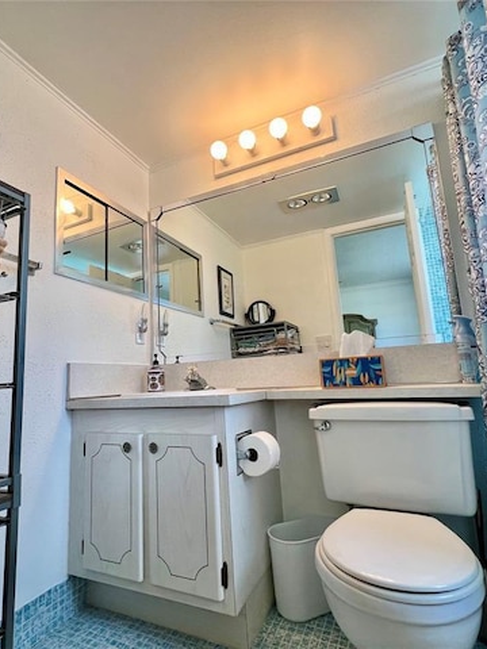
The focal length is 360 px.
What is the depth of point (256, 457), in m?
1.225
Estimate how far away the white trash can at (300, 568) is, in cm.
130.1
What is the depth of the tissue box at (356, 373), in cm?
147.2
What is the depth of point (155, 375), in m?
1.850
